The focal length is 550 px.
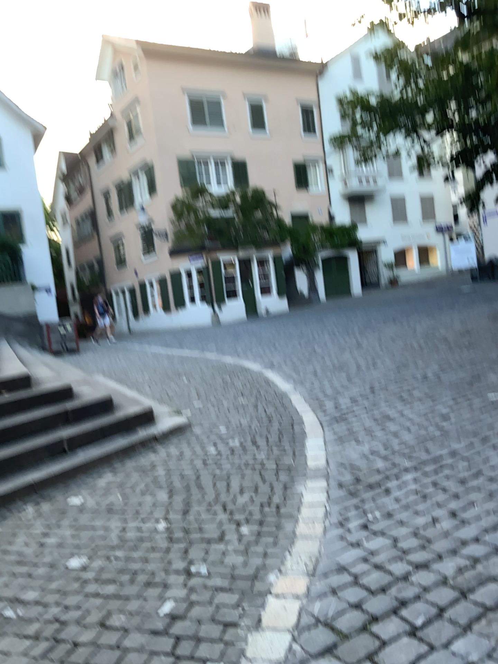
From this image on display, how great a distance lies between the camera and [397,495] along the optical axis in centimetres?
314

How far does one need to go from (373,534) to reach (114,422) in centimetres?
287

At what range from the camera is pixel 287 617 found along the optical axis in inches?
84.1

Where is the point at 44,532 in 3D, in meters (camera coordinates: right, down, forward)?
(-1.16, 1.18, 3.15)

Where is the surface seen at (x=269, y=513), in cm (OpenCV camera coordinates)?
(12, 106, 311)

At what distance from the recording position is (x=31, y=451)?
421cm

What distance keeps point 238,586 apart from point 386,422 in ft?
8.45

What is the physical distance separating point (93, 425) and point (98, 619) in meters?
2.72

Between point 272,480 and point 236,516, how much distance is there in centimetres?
57

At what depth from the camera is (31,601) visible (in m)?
2.43

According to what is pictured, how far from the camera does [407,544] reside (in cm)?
258

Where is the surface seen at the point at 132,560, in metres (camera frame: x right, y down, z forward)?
(-0.56, 1.15, 2.71)

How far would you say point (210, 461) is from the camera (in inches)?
161

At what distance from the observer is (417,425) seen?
4.47m

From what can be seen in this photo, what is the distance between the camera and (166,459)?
425 cm

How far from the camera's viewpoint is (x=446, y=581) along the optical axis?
224 cm

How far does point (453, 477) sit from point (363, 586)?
4.15ft
